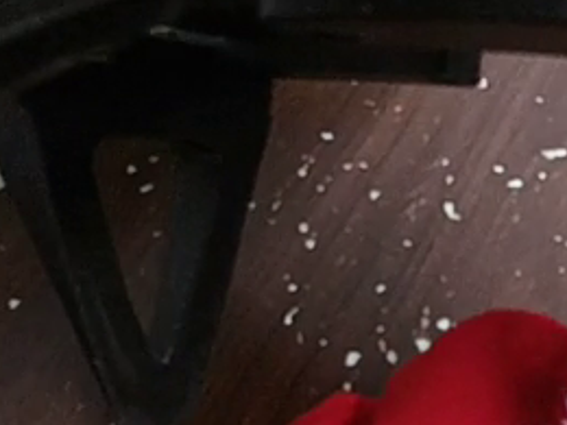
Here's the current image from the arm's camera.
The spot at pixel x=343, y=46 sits 13 centimeters from the camera.
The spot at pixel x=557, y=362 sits 11 centimeters from the camera.
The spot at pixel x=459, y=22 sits 7 centimeters from the camera.
